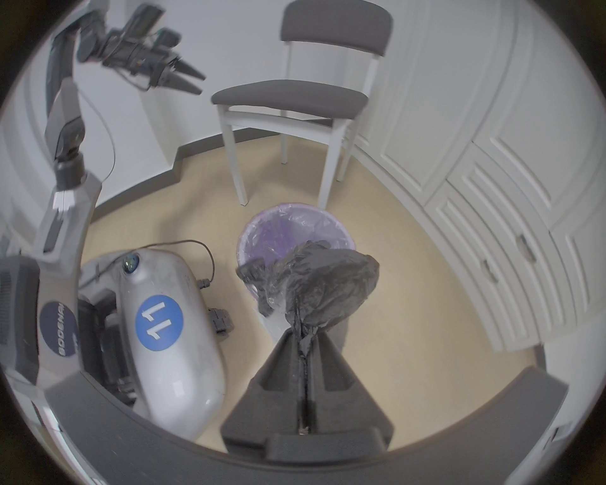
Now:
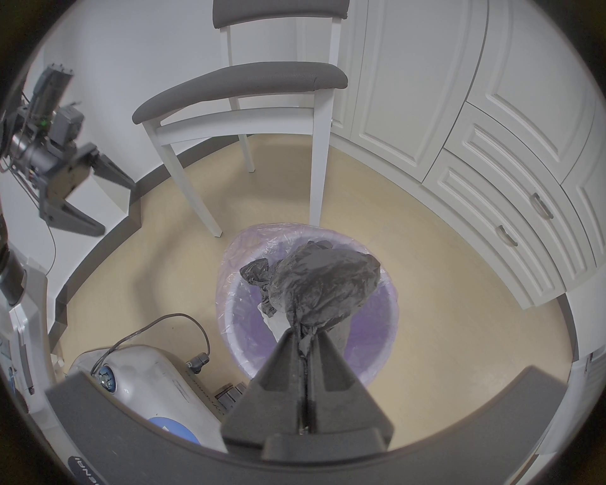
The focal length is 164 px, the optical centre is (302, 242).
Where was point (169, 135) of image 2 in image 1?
[233, 119]
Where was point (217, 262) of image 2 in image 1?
[236, 223]
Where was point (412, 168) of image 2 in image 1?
[417, 192]
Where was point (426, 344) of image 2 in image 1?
[388, 338]
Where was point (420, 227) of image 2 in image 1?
[411, 243]
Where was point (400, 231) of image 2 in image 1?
[392, 241]
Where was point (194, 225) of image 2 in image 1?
[226, 192]
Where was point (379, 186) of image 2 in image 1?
[386, 202]
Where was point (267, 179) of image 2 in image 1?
[294, 172]
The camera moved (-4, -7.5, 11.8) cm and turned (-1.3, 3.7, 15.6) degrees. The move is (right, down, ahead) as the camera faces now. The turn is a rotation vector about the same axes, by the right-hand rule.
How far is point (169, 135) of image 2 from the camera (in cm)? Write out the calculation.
Match in image 1: (233, 119)
Lens distortion: too large to triangulate
Depth by eye: about 22.2 cm
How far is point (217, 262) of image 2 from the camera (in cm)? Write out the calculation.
Match in image 1: (236, 223)
Lens distortion: too large to triangulate
Depth by eye: about 49.2 cm
